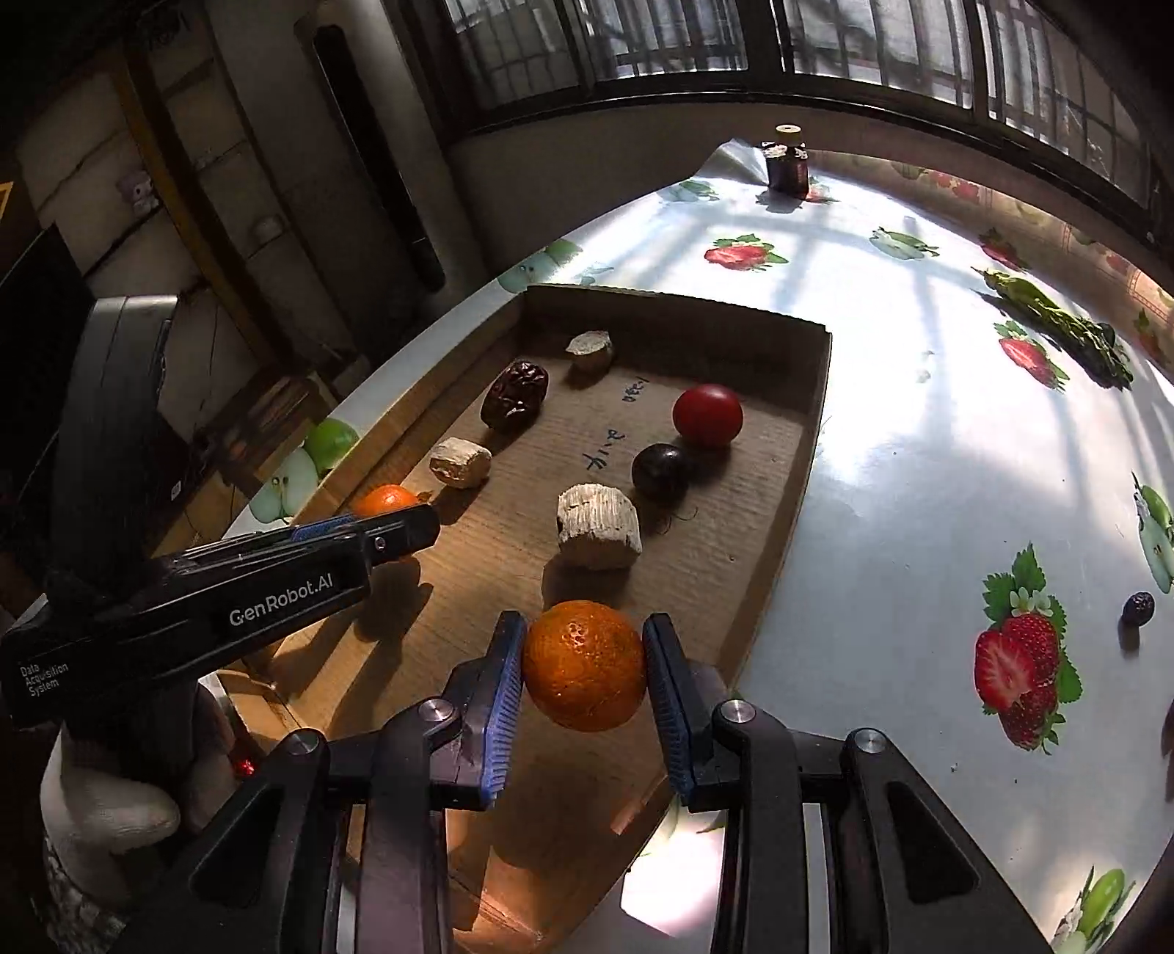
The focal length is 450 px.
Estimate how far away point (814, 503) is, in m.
0.18
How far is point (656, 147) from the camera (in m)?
1.01
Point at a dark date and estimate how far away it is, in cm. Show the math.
Location: (511, 405)
Endpoints: (499, 431), (533, 363)
Span in the image = sqrt((533 - 499)^2 + (431 - 363)^2) = 76 px
Physical span: about 4.2 cm
Distance from the camera = focal length * physical span / span in the image = 450 * 4.2 / 76 = 24.9 cm
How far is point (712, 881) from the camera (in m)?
0.10
